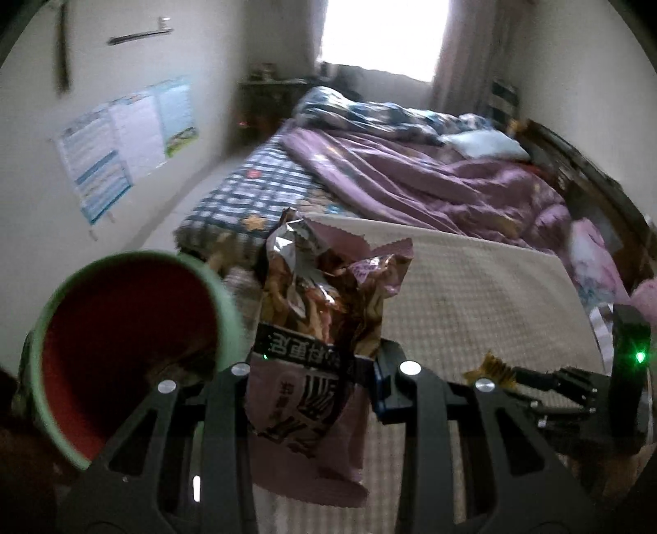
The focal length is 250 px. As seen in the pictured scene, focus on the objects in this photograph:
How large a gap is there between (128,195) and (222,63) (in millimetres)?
1456

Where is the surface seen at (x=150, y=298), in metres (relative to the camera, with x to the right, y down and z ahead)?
(-0.207, 0.047, 0.239)

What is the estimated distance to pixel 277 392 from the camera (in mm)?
73

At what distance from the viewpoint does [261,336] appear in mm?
78

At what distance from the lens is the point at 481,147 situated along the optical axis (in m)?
1.16

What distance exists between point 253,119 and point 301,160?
5.653ft

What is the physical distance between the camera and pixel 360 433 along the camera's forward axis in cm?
7.7

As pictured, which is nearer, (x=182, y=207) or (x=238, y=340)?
(x=238, y=340)

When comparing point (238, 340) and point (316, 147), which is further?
point (316, 147)

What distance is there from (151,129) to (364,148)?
4.502 feet

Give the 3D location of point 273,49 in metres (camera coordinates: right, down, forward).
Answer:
(-0.583, -2.248, 1.997)

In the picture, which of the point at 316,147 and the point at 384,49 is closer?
the point at 316,147

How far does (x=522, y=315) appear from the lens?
0.869ft

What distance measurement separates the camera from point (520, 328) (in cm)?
25.0

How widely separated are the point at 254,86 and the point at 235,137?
0.61m

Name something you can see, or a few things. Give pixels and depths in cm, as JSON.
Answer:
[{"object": "purple quilt", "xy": [431, 181], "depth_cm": 101.3}]

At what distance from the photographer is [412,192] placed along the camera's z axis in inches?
40.76

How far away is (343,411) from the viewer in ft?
0.27
